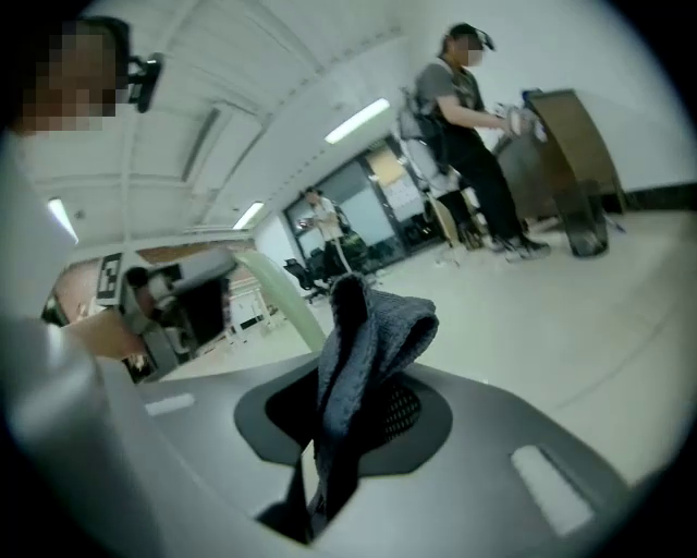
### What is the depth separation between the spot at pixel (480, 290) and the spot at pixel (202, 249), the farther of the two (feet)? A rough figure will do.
9 ft.

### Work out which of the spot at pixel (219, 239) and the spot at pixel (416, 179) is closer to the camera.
The spot at pixel (416, 179).

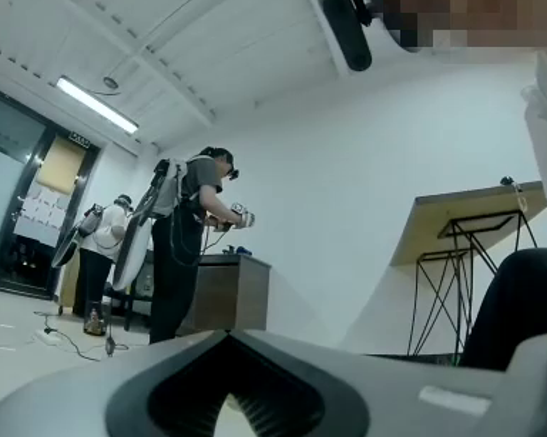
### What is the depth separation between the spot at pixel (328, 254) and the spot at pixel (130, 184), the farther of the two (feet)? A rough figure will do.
4 ft.

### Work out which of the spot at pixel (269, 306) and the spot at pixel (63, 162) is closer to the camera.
The spot at pixel (269, 306).

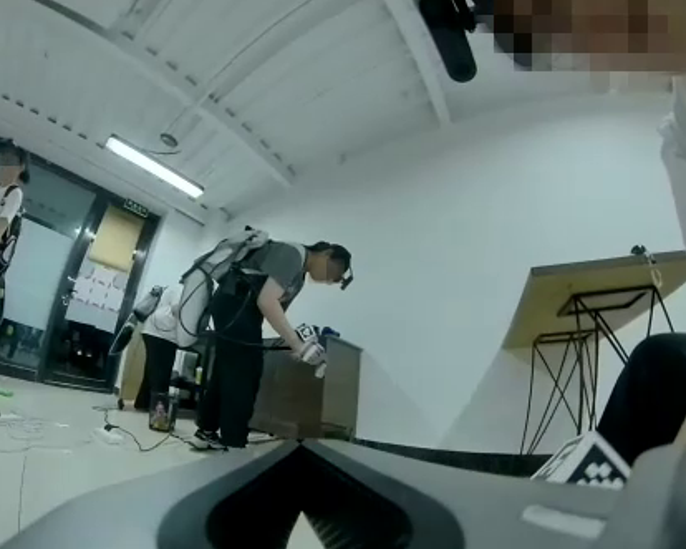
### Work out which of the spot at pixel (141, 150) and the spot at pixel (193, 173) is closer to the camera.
The spot at pixel (141, 150).

